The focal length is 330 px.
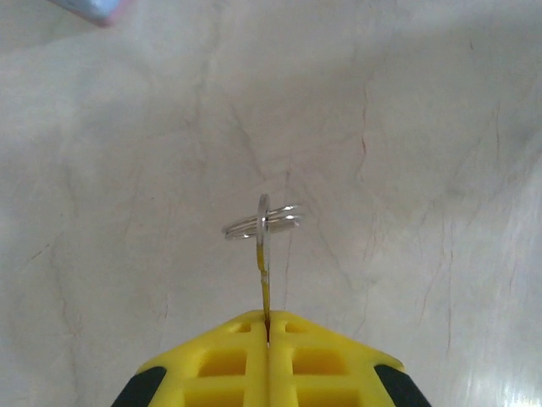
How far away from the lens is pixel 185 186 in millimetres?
240

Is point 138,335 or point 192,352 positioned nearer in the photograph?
point 192,352

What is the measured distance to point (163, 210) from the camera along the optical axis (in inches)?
9.42

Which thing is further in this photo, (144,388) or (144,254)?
(144,254)

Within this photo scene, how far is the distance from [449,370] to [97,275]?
238 millimetres

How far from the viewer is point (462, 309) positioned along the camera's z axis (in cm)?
19.6

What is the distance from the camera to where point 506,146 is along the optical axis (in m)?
0.207

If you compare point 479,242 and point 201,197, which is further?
point 201,197

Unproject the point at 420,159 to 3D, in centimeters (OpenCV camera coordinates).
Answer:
(10.0, -2.9, 21.5)

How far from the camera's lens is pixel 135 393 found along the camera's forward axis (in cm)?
5.5

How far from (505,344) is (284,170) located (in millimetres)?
167

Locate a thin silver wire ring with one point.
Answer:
(284, 216)

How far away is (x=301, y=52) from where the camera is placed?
0.243 metres

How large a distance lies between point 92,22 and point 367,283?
302 mm

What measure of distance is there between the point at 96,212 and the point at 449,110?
25.9 centimetres

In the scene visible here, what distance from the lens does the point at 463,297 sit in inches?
7.75

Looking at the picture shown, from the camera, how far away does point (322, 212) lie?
0.220 metres

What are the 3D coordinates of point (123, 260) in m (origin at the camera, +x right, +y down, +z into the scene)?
(-0.103, 0.040, 0.238)
